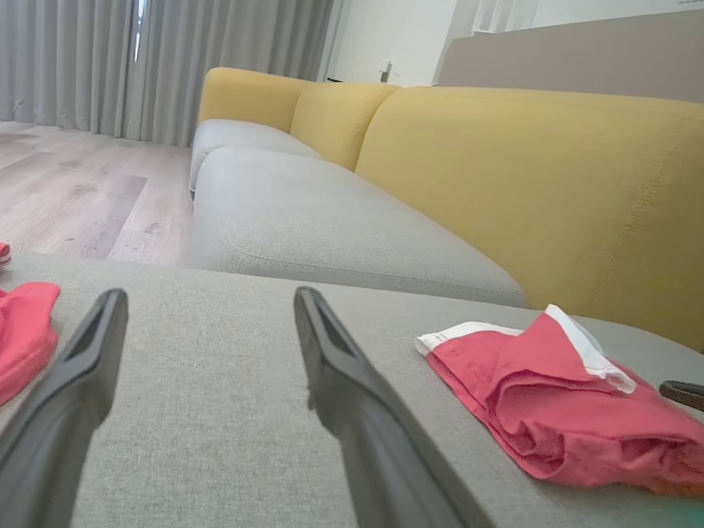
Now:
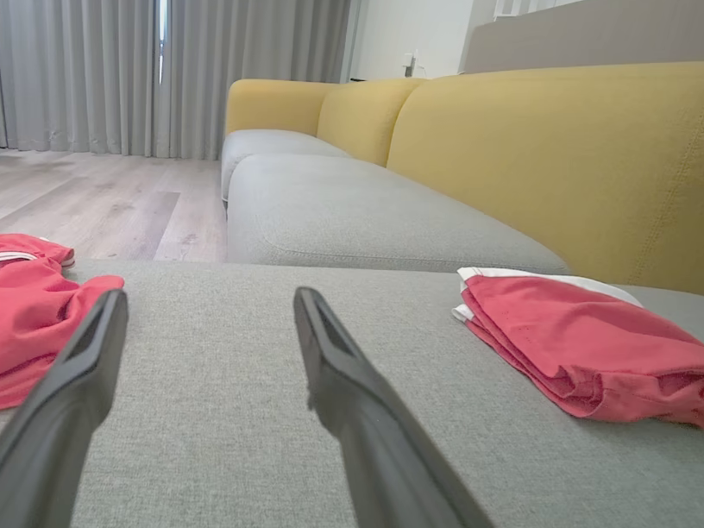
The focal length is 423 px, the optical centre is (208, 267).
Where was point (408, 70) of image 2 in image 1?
[384, 75]
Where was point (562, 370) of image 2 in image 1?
[523, 426]
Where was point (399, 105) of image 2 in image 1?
[373, 111]
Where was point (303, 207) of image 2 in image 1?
[269, 209]
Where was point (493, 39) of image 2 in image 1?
[469, 53]
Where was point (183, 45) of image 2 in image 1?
[162, 23]
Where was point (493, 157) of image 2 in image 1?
[459, 173]
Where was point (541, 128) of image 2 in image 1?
[508, 150]
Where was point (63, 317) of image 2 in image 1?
out of view
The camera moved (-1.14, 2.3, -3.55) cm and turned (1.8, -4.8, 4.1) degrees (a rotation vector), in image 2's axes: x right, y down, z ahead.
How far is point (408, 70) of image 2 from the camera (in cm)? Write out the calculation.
In image 1: (384, 75)
Lens distortion: small
With the camera's turn undone = (384, 75) rotated by (-1.8, 4.8, -4.1) degrees = (410, 70)
Shift in x = 410 - 408 = 2 px, too small to triangulate
Depth: about 220.2 cm
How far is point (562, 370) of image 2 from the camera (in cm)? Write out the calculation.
In image 1: (523, 426)
Lens distortion: too large to triangulate
Depth: about 27.5 cm
